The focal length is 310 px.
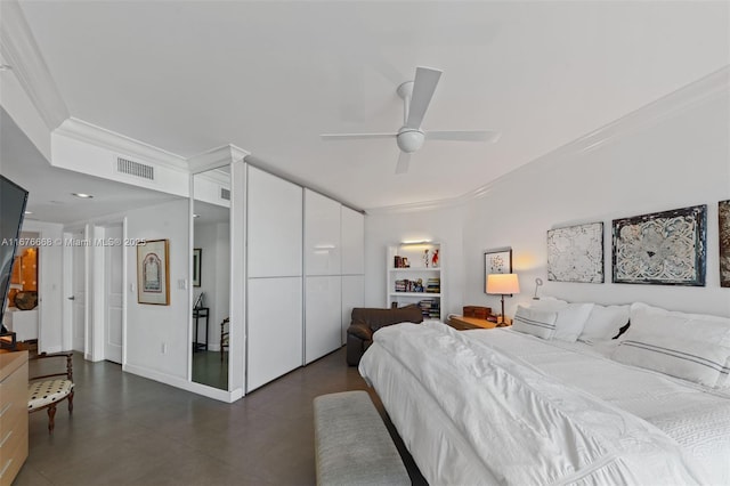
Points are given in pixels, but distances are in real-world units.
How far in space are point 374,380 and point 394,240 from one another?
4027mm

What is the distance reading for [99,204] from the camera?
3.87 meters

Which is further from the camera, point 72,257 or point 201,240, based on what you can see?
point 72,257

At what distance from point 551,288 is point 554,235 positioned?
0.60m

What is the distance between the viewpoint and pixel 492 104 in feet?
7.82

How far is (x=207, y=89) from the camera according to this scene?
2131 mm

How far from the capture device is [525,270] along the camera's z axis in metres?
3.97

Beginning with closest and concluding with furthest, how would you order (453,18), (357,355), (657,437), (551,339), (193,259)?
(657,437), (453,18), (551,339), (193,259), (357,355)

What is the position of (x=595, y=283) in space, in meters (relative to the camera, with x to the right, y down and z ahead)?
(2.22, 0.39, 2.98)

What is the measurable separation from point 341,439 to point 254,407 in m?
1.69

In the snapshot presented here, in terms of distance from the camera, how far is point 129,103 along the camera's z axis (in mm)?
2279

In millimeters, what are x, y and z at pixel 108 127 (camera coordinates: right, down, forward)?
(-2175, -983, 2637)

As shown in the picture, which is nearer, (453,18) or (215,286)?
(453,18)

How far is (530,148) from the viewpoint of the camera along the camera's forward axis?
11.0 feet

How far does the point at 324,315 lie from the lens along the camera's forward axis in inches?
192

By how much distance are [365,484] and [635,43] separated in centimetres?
277

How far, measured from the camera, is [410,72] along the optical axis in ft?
6.43

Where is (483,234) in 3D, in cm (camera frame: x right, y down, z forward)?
(189, -14, 498)

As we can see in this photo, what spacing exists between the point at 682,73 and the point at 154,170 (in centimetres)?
450

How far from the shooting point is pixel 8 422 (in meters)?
1.96

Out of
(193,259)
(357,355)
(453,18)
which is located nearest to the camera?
(453,18)

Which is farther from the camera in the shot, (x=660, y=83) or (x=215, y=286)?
(x=215, y=286)

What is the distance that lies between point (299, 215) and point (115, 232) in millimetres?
2903
